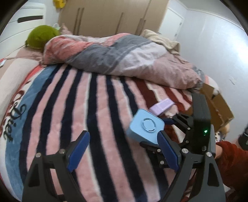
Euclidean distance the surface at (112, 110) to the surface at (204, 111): 9.3 inches
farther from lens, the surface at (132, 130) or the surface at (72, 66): the surface at (72, 66)
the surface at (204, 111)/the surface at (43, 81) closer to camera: the surface at (204, 111)
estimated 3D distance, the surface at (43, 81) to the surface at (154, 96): 18.7 inches
